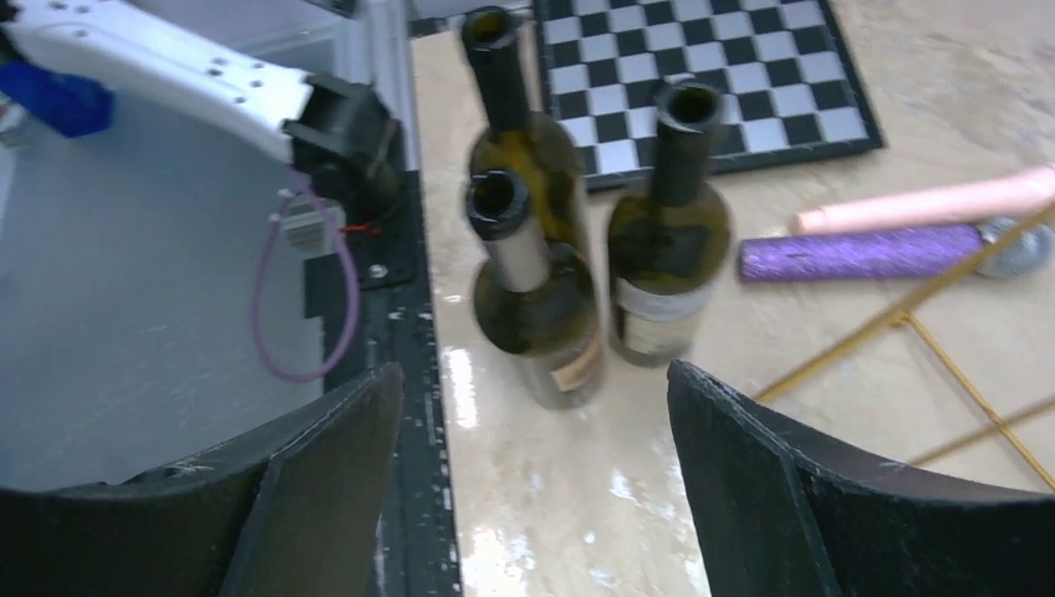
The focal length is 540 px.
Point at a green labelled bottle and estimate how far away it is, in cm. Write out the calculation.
Pixel: (668, 224)
Opposite edges: (617, 203), (729, 246)
Size in the image = √((729 − 617)² + (246 − 203)²) = 120 px
True size ≈ 6.7 cm
Depth = focal length × true size ÷ size in the image = 540 × 6.7 ÷ 120 = 30.1 cm
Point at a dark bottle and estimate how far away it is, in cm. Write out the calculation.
Pixel: (525, 146)
Opposite edges: (468, 164), (558, 124)
Size in the image = √((558 − 468)² + (164 − 124)²) = 98 px
True size ≈ 5.9 cm
Depth = focal length × true size ÷ size in the image = 540 × 5.9 ÷ 98 = 32.5 cm
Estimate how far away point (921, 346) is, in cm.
44.7
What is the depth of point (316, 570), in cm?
9.3
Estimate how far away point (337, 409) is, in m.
0.105
